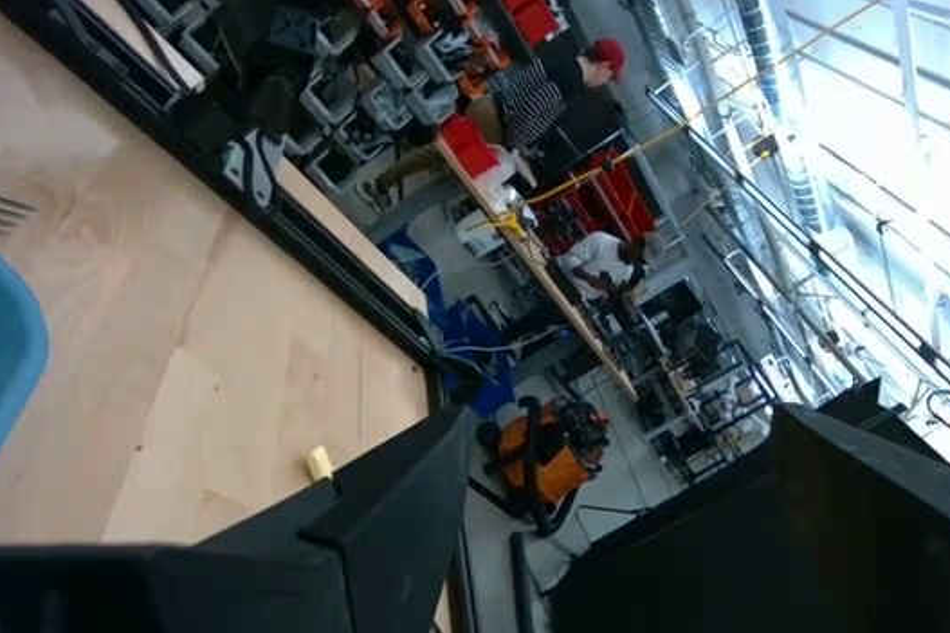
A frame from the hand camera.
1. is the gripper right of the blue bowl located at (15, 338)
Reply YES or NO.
YES
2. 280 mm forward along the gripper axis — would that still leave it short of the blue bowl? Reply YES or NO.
NO
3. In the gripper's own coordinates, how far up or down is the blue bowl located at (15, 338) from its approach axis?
down 52 mm
